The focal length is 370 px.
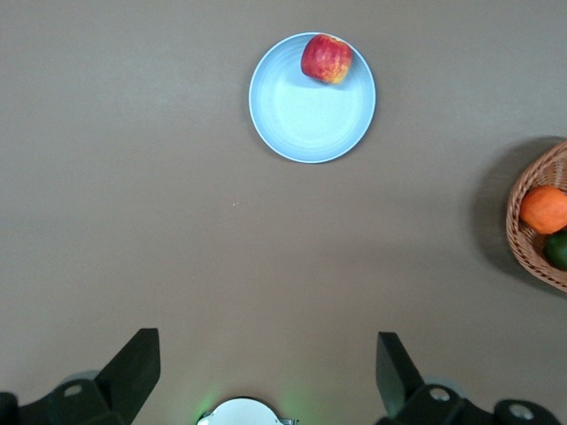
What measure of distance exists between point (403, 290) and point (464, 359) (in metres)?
0.189

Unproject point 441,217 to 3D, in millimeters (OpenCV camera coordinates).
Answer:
(275, 9, 635)

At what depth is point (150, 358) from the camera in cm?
14.3

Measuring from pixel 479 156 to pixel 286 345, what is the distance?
0.484 metres

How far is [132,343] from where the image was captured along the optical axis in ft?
0.444

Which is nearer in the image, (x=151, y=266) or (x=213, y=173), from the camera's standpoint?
(x=213, y=173)

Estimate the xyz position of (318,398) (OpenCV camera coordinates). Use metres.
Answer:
(0.070, 0.369, 0.725)

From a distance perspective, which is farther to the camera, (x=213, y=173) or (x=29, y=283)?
(x=29, y=283)

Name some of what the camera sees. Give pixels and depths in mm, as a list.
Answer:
- apple (326, 57): 519 mm

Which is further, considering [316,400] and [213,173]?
[316,400]

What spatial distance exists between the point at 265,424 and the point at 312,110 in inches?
23.37

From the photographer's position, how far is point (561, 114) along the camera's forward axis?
58.8 centimetres

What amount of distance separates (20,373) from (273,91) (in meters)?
0.745

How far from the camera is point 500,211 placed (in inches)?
24.69

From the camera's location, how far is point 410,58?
22.93 inches

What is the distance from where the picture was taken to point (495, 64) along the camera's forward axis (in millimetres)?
577

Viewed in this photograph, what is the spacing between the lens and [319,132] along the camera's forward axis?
0.607 metres

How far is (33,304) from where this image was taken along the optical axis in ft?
2.334
